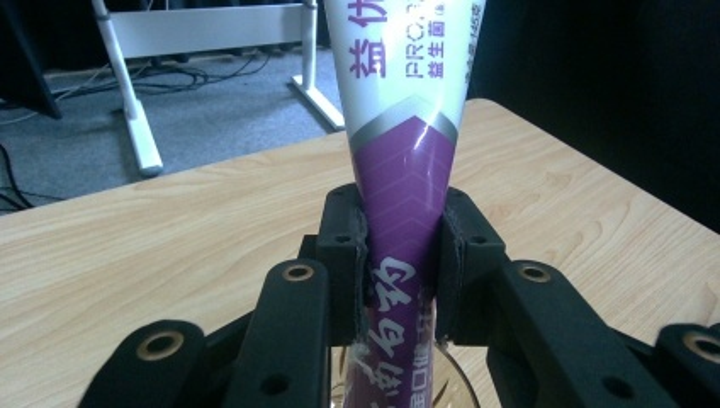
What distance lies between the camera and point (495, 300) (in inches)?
3.01

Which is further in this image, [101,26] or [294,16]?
[294,16]

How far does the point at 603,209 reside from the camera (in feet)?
1.276

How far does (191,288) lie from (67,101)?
1695 millimetres

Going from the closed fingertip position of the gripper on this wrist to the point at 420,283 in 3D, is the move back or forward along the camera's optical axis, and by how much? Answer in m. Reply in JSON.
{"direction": "back", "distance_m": 0.023}

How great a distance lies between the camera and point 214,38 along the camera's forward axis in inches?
55.96

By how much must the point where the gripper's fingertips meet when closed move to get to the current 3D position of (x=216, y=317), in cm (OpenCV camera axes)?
(-10.8, 7.1, 13.9)

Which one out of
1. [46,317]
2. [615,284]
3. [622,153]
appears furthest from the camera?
[622,153]

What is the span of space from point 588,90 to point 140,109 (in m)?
1.605

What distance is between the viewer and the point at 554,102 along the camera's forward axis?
4.292 feet

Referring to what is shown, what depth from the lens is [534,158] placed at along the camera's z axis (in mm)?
451

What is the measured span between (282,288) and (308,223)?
26.0 centimetres

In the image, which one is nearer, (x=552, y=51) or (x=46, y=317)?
(x=46, y=317)

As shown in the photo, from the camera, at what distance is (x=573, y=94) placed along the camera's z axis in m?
1.245

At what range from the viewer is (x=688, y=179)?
3.321 feet

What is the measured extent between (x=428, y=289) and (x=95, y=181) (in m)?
1.399

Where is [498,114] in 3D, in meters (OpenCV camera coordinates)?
(0.203, -0.128, 0.530)

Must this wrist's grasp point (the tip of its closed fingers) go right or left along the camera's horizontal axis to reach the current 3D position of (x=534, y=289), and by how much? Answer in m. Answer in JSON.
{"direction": "right", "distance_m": 0.022}

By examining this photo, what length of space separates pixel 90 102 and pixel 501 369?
1878 mm

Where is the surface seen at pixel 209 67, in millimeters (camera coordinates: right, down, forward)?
(-757, -694, 1864)

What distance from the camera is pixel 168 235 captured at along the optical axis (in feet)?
0.981

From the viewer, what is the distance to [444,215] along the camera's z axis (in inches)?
3.54

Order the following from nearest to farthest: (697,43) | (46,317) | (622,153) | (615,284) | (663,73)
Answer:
1. (46,317)
2. (615,284)
3. (697,43)
4. (663,73)
5. (622,153)

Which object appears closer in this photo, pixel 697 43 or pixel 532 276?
pixel 532 276

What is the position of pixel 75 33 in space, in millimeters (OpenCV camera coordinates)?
(-1210, -729, 1560)

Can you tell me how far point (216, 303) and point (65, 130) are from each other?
1518mm

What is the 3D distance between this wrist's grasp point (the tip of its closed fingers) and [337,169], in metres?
0.284
